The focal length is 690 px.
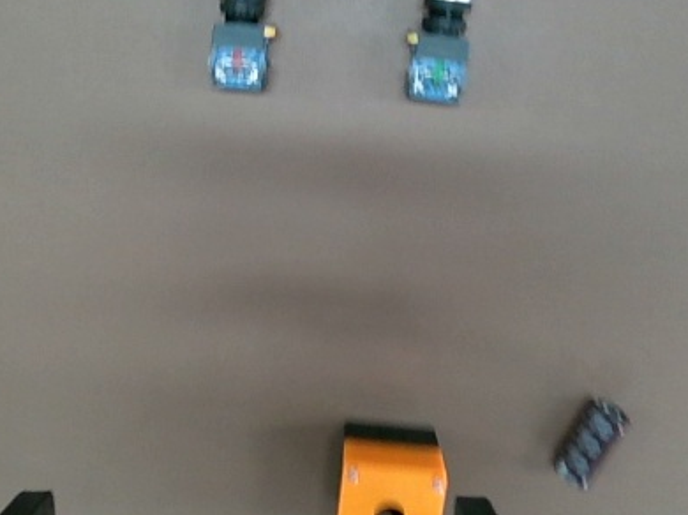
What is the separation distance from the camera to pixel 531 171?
0.477m

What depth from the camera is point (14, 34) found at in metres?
0.448

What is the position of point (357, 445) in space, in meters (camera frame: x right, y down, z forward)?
(0.009, 0.139, 0.506)

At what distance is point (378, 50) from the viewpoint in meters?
0.453

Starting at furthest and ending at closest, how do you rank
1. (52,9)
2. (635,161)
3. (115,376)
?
(115,376), (635,161), (52,9)

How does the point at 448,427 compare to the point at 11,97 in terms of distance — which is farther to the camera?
the point at 448,427

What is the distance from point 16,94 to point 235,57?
16.2 centimetres

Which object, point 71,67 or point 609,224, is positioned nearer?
point 71,67

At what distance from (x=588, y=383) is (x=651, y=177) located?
0.520 ft

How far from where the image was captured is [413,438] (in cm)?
52.2

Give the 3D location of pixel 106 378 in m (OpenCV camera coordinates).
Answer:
(-0.185, 0.094, 0.522)

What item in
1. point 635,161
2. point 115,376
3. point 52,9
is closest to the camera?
point 52,9

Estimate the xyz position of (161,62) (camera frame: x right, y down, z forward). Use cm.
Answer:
(-12.3, -13.1, 45.4)

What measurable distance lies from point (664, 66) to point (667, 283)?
0.151 meters

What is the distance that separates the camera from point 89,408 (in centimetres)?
52.9

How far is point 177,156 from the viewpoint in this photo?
0.472 meters

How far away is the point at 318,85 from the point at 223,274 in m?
0.151

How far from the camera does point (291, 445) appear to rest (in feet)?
1.763

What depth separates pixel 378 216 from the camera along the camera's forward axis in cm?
48.5

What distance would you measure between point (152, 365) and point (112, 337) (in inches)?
1.48

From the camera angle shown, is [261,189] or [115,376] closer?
[261,189]

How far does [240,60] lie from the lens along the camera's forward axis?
0.427 metres

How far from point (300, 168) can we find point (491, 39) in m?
0.151
